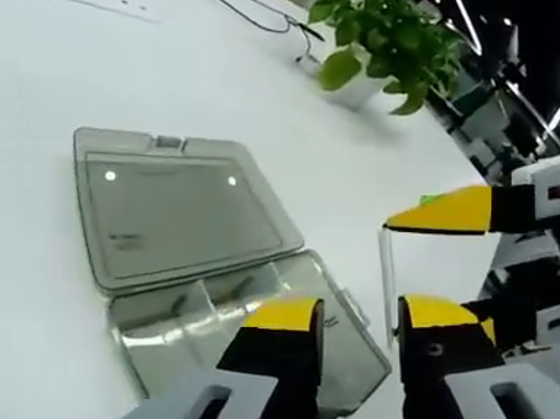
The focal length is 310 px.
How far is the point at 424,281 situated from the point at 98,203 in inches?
16.06

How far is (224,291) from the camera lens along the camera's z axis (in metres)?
0.211

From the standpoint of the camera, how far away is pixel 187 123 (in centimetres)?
30.1

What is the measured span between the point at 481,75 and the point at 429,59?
61.82 inches

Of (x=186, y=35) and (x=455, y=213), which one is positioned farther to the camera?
(x=186, y=35)

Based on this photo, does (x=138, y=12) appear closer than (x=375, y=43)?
Yes

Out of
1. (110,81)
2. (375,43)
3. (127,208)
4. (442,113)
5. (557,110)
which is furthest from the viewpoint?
(557,110)

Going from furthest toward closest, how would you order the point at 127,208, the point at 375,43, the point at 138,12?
the point at 375,43 > the point at 138,12 > the point at 127,208

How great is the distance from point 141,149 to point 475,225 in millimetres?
219

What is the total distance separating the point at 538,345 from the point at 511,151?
17.267 ft

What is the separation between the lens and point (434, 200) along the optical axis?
0.117 m

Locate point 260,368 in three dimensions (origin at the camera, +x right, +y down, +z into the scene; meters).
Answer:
(-0.007, 0.043, 0.076)

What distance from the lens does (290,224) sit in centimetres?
25.4

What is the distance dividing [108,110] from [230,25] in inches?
15.09

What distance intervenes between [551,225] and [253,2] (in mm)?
857

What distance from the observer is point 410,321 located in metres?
0.086

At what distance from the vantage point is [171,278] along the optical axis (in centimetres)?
16.2

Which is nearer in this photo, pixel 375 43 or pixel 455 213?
pixel 455 213

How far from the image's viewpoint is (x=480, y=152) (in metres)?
4.259

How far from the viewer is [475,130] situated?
14.146 ft

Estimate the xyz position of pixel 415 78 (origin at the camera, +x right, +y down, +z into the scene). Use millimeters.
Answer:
(258, -256, 517)

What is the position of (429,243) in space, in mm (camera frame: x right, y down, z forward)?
(254, 65, 490)

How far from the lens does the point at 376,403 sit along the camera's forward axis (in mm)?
227
